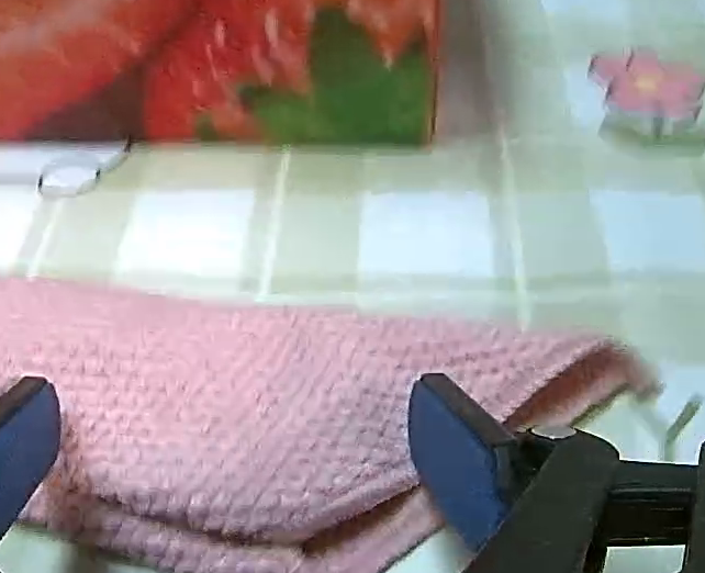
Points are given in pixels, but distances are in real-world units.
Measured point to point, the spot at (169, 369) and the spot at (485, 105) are 5.5in apart.
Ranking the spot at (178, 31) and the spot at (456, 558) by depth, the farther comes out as the spot at (178, 31).
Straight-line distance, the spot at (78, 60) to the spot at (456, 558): 6.6in.
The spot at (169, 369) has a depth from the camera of 6.6in.
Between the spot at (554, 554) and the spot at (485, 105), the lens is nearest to the spot at (554, 554).
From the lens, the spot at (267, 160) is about 9.5in away.
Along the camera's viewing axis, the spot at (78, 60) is 8.7in out.
